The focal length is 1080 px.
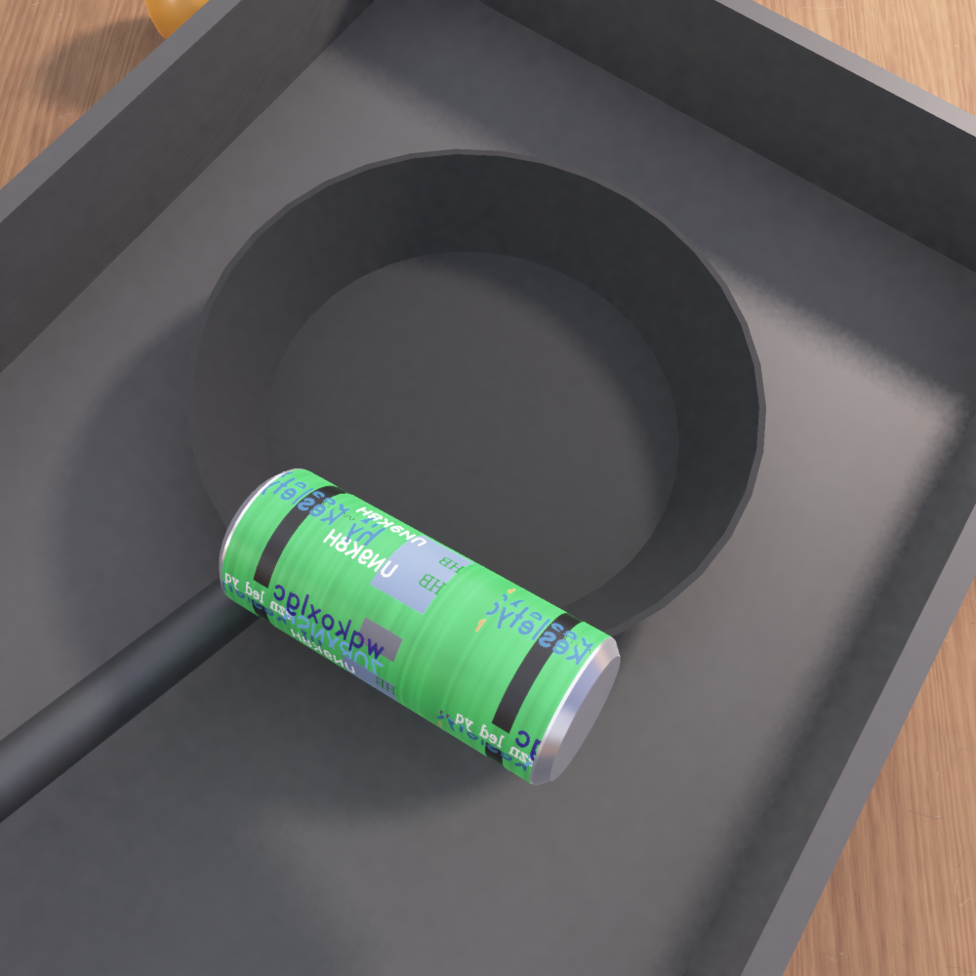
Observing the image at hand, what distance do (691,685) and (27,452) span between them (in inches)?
11.83

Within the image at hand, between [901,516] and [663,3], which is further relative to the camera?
[663,3]

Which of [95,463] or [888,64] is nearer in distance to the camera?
[95,463]

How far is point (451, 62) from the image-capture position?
574 millimetres

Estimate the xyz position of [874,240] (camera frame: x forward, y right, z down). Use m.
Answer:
(0.549, 0.197, -0.126)

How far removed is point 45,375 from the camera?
1.583ft

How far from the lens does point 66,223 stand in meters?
0.464

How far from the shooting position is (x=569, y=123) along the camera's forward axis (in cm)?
56.4

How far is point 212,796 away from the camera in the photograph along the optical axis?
0.416 metres

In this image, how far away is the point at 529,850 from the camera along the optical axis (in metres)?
0.418

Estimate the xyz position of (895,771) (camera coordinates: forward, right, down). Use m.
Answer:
(0.444, 0.168, 0.117)

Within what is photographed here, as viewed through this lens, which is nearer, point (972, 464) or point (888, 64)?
point (972, 464)

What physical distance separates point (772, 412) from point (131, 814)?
1.069 feet

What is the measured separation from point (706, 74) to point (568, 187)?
0.111 meters

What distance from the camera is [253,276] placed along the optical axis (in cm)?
46.9

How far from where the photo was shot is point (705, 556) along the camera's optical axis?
1.391 ft

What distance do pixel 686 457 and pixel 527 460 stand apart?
0.071 metres
